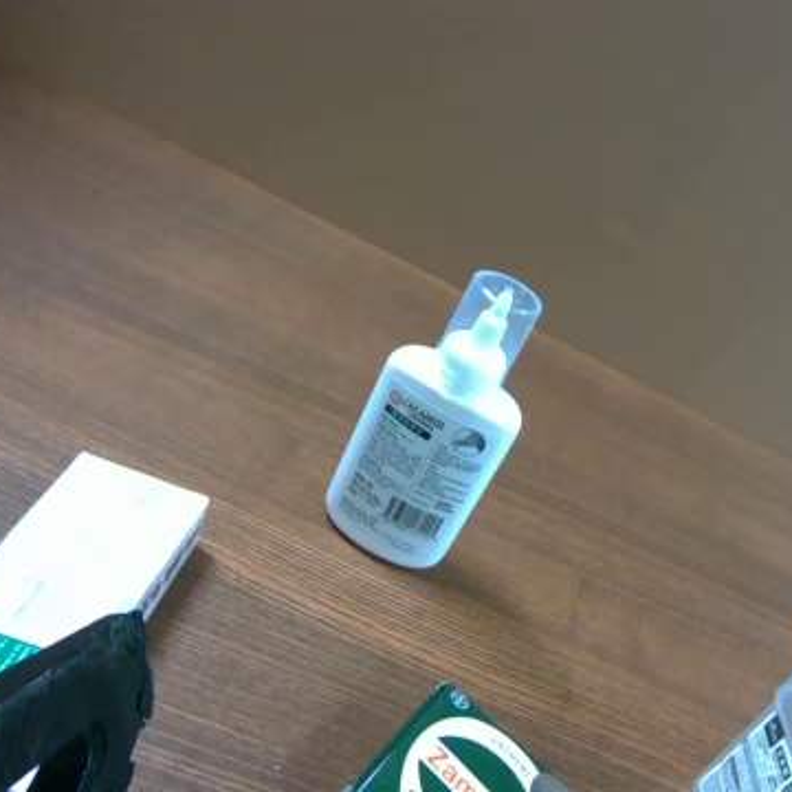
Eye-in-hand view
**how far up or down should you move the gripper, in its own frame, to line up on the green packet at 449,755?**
14.0 cm down

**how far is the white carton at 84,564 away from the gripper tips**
Approximately 19.5 cm

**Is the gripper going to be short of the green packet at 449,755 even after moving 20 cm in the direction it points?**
No

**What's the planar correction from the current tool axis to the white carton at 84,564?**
13.6 cm left / 8.0 cm down

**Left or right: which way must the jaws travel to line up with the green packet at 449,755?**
Left

